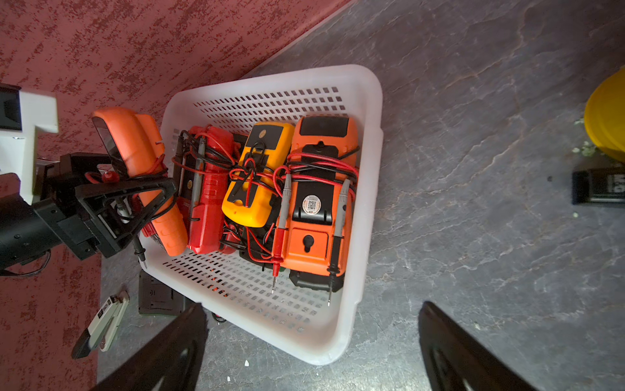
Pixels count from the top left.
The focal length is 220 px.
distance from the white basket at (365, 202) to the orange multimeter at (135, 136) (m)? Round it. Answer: Around 0.25 m.
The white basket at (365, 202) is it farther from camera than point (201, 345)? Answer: Yes.
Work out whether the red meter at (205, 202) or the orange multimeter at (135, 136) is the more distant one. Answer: The red meter.
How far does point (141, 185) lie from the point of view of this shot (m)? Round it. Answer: Around 0.23 m.
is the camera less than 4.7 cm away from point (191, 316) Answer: No.
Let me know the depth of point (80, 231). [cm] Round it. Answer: Around 21 cm.
